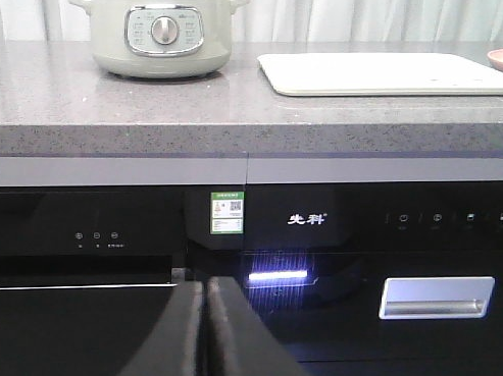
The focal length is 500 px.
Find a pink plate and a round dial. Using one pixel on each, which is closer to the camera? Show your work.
Pink plate: pixel (502, 59), depth ≈ 91.6 cm
Round dial: pixel (164, 27), depth ≈ 75.1 cm
Depths: 75.1 < 91.6
Closer: round dial
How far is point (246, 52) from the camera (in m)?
1.057
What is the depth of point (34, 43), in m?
1.138
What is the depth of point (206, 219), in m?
0.694
